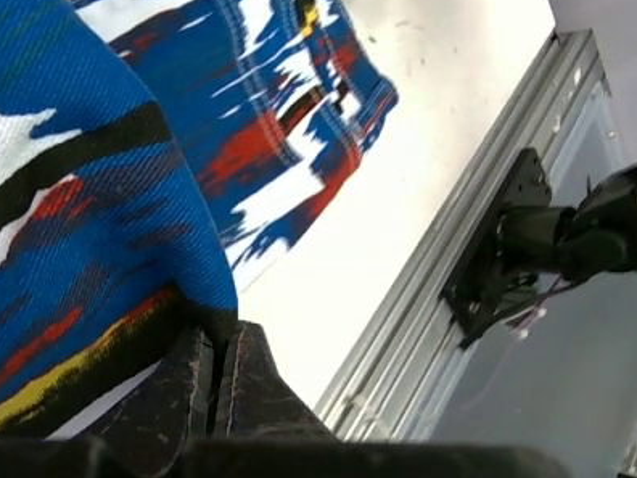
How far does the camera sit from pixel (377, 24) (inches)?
18.8
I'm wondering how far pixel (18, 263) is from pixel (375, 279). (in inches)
14.0
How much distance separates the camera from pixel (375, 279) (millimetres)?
486
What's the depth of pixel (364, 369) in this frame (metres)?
0.485
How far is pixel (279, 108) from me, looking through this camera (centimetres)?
35.5
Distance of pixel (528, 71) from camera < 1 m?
Yes
